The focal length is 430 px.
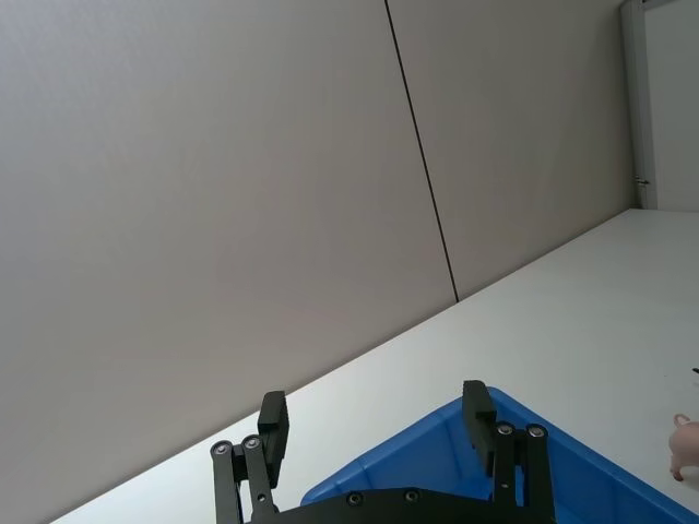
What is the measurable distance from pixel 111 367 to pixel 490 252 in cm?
53.7

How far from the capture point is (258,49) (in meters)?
0.482

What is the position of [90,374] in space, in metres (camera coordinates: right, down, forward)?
(-0.274, 0.126, 0.447)

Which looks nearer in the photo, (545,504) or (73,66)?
(545,504)

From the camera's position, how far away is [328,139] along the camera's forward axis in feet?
1.747

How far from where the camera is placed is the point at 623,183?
78.0 cm

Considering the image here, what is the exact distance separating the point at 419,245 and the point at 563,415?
0.955ft

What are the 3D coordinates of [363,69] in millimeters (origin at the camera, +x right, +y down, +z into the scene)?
(15, -234, 539)

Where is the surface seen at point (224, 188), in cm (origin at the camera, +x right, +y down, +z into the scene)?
(-14.4, -7.6, 48.7)

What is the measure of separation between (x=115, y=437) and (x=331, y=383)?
0.249 meters

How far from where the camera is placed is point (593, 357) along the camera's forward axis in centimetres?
45.6

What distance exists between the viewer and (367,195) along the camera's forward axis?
0.567 metres

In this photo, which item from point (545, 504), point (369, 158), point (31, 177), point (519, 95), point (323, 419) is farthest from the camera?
point (519, 95)

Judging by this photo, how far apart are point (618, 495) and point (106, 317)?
46.5 cm

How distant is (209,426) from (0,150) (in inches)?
14.17

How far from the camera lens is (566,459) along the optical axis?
0.283 meters

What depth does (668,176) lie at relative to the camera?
711 millimetres

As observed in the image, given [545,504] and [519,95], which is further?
[519,95]

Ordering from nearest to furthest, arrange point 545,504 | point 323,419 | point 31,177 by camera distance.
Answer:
point 545,504
point 31,177
point 323,419

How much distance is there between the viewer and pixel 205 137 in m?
0.471

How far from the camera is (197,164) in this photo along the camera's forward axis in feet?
1.544

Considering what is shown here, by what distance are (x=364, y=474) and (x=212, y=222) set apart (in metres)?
0.314

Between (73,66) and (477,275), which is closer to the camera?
(73,66)
